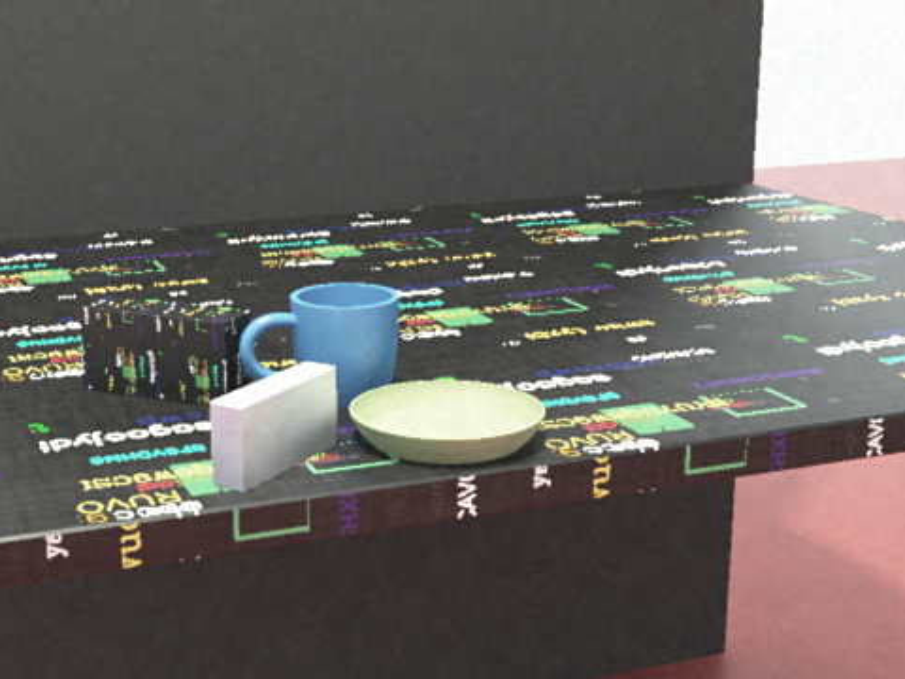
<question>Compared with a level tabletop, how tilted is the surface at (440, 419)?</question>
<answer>approx. 0 degrees</answer>
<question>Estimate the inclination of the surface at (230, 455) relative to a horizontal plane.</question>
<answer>approx. 90 degrees</answer>
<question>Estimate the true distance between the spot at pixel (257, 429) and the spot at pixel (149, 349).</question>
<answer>approx. 7.8 inches</answer>
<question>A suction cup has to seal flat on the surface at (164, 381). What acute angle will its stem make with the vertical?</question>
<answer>approx. 90 degrees</answer>
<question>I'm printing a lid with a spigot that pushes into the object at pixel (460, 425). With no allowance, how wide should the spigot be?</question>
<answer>approx. 4.9 inches</answer>
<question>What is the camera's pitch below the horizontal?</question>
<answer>approx. 15 degrees</answer>
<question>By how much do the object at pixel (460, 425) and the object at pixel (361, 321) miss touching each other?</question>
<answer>approx. 0.7 inches</answer>
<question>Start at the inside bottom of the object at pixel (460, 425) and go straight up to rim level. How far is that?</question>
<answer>approx. 0.6 inches</answer>
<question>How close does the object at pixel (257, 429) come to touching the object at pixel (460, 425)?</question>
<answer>approx. 0.4 inches</answer>
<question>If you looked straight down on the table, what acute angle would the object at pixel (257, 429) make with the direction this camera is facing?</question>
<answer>approx. 29 degrees</answer>
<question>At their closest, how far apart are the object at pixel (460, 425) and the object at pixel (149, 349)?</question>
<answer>approx. 4.0 inches</answer>
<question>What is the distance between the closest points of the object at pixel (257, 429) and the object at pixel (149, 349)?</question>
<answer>approx. 3.5 inches</answer>
